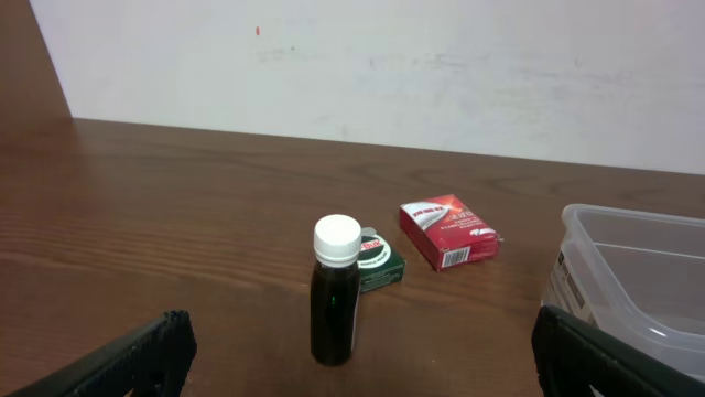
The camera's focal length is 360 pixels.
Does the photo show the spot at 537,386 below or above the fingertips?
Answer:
below
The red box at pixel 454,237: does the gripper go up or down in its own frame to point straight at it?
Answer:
down
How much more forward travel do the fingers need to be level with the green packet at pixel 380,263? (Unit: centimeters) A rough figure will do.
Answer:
about 19 centimeters
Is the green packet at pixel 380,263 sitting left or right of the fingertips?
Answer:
right
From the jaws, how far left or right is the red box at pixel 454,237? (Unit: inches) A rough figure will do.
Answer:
right by 4 inches
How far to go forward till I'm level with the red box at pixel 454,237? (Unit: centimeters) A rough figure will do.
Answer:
about 23 centimeters
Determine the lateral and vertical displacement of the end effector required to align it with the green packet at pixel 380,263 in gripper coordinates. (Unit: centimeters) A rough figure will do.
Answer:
right by 2 centimeters; down by 12 centimeters
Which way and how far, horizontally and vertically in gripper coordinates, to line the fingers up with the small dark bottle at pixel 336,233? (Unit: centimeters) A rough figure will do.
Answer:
left by 1 centimeter, down by 4 centimeters
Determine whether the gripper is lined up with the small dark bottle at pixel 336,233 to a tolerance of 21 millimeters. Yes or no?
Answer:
no
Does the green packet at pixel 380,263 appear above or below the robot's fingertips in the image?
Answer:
above
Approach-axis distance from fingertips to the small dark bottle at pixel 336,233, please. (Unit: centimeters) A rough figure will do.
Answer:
about 11 centimeters
